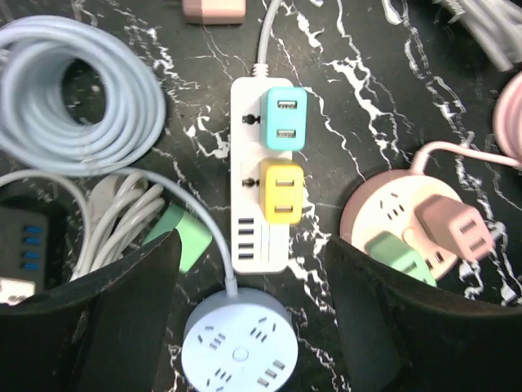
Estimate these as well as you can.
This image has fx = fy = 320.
Is the yellow two-port USB plug placed to the left of the hand? Return a boolean.
false
gripper goes 0.1 meters forward, fingertips short of the yellow two-port USB plug? Return a boolean.
false
Straight-line check: does the white power strip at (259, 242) lie more than 0.2 meters from the fingertips? Return a boolean.
false
